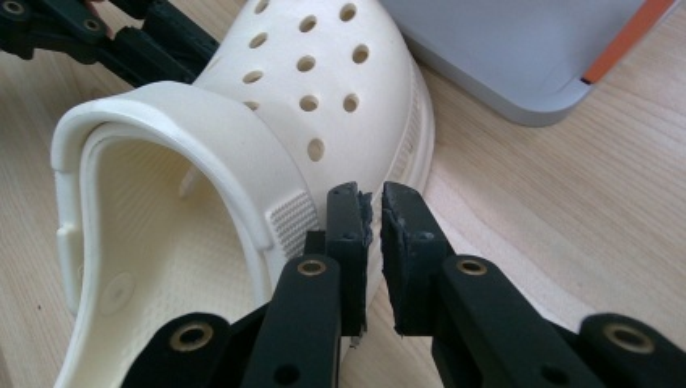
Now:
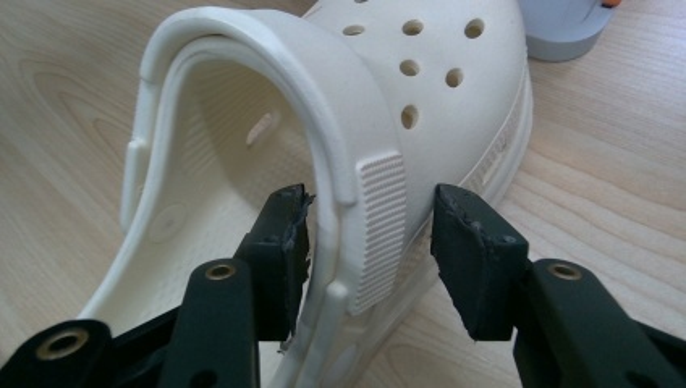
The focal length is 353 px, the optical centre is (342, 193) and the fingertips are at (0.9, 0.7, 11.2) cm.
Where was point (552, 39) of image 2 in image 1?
[523, 105]
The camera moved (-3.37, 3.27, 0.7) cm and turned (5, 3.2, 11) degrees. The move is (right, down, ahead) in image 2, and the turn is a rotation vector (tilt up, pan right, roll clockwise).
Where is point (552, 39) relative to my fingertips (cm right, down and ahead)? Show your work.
In image 1: (523, 105)
Lens distortion: small
Without the rotation = (523, 105) rotated by (-5, -3.2, -11) degrees = (479, 109)
Parallax in x = 479 − 552 = -73 px
Pixels from centre = 479 − 342 = 137 px
Depth = (focal length × move right − pixels from centre × move ahead) / parallax = (353 × (-3.37) − 137 × 0.7) / (-73) = (-1189.61 − 95.9) / (-73) = -1285.51 / (-73) = 17.6 cm
Right of the camera ≈ 10.6 cm
Down from the camera ≈ -7.8 cm
Offset = (right, down, depth) − fingertips = (10.6, -7.8, 17.6) − (0.9, 0.7, 11.2) = (9.7, -8.5, 6.4) cm
Between the fingers? no
